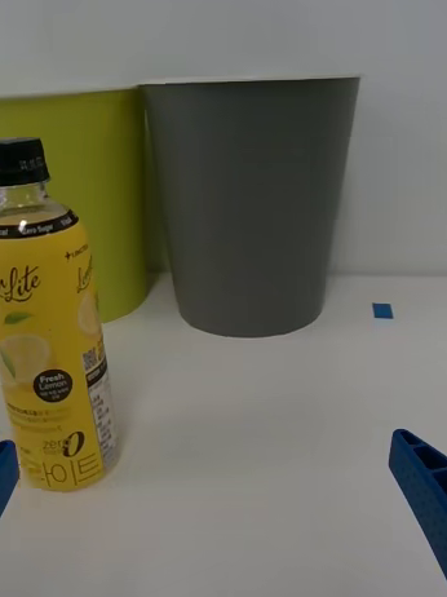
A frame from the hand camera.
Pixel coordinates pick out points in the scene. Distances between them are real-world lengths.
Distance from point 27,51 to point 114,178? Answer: Close to 0.236 m.
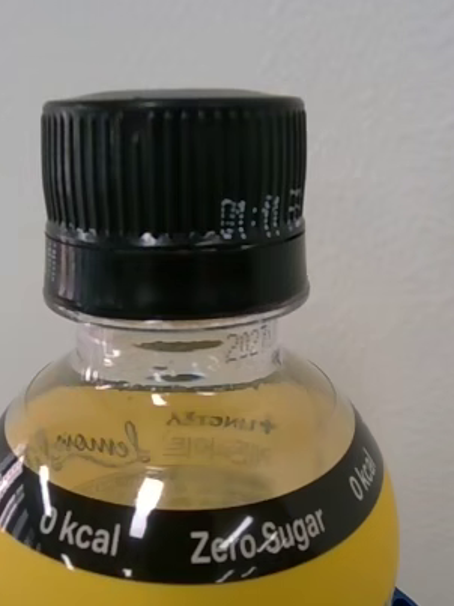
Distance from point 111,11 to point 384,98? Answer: Close to 0.114 m.
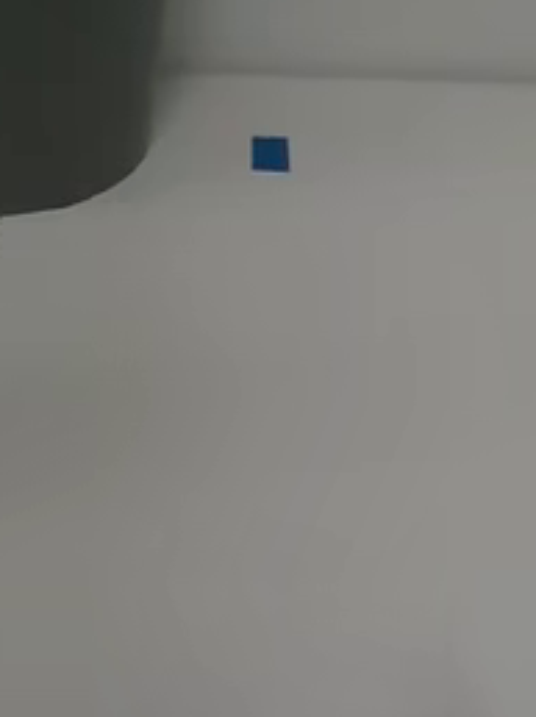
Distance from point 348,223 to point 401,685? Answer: Close to 0.242 m.
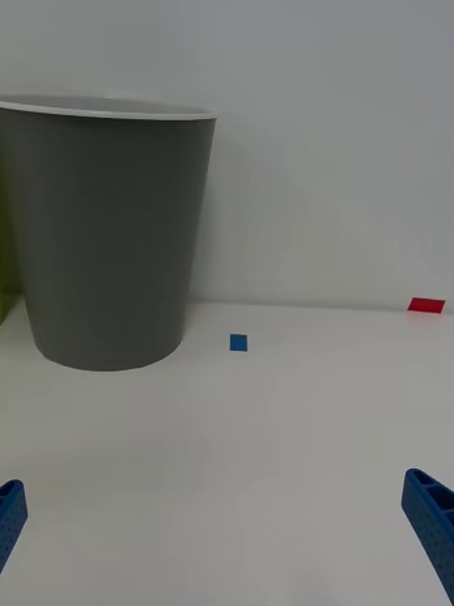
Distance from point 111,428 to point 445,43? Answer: Close to 0.494 m.
